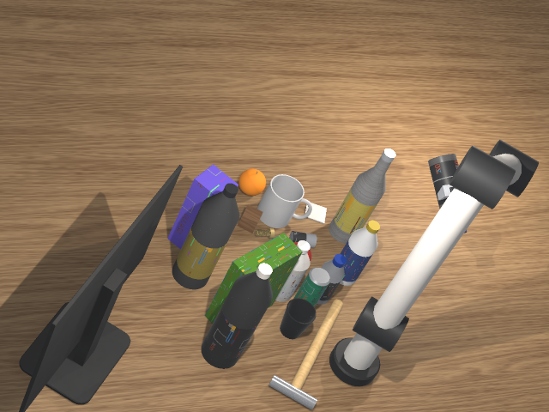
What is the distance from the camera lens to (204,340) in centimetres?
287.8

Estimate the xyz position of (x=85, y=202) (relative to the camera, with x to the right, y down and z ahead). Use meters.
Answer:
(-0.445, -0.009, 3.053)

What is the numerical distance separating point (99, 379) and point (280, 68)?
121.3cm

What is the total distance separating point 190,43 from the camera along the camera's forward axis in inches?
139.71

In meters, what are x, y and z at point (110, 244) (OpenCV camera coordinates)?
(-0.379, 0.088, 2.997)

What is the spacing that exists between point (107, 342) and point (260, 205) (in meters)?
0.594

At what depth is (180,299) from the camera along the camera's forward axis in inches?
116.66

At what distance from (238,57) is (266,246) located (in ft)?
2.849

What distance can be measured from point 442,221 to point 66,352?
2.618ft

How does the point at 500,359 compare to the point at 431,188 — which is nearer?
the point at 500,359

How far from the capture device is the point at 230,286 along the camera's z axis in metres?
2.849

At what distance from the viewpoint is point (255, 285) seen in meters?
2.696

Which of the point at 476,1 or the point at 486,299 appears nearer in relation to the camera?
the point at 486,299

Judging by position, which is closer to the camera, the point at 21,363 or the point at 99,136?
the point at 21,363

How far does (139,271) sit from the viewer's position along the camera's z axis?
9.757 feet

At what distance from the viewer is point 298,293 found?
3019mm

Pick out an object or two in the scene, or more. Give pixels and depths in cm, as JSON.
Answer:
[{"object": "bottle", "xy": [361, 199], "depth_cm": 314.0}, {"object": "mug", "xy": [282, 202], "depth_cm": 313.9}]

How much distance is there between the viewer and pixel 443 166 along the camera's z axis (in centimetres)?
297.7
